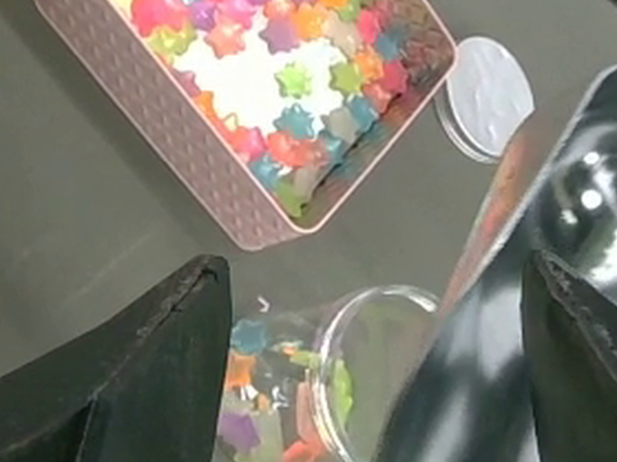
The round lid at <489, 96> has a depth from the camera of 56.9 cm.
The point at <458, 387> has a depth from the camera of 15.0 cm.
The additional distance from the camera to the point at <87, 242>, beyond the point at <200, 292>, is 27.4 cm.
The distance between the lens and the point at <14, 89> is 39.4 cm.
The camera's distance to the point at <370, 268> comes out to 49.6 cm.
The direct distance between the round lid at <489, 96> and the point at <396, 268> works out to 14.6 cm.
The distance from the camera to the point at <396, 268> minus the distance to the point at <34, 286> comes out to 12.2 cm.
